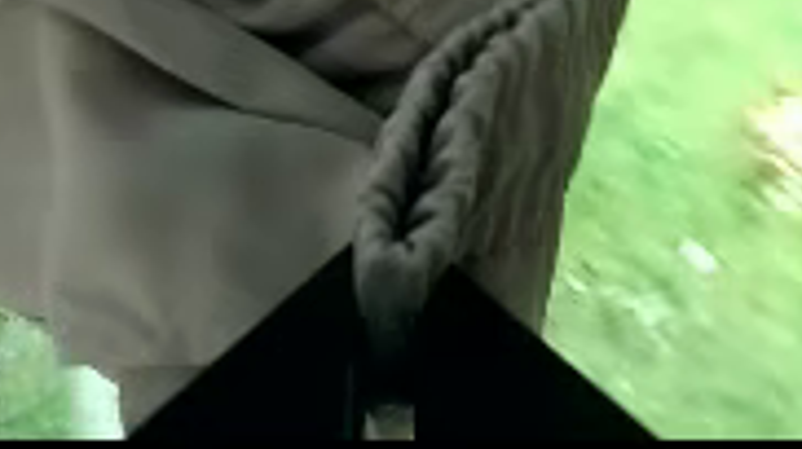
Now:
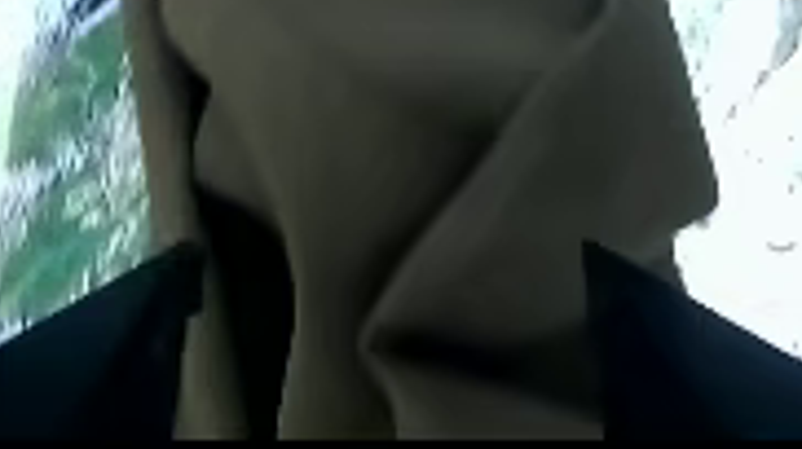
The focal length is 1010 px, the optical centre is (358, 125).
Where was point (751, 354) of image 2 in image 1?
on the gripper
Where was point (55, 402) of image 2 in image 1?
on the gripper
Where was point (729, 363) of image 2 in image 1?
on the gripper
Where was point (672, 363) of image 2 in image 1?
on the gripper
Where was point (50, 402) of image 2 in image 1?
on the gripper
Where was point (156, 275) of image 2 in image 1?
on the gripper
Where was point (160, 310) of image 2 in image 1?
on the gripper
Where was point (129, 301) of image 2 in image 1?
on the gripper
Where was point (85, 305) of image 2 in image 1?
on the gripper
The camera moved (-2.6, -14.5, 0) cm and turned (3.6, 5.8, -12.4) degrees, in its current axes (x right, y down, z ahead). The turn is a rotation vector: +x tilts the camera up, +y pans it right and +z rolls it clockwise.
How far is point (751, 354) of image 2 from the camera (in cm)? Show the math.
Match in image 1: it moves with the camera, so can't triangulate
Depth by eye ~ 12.3 cm
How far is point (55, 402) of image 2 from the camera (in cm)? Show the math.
Match in image 1: it moves with the camera, so can't triangulate
Depth by eye ~ 11.1 cm
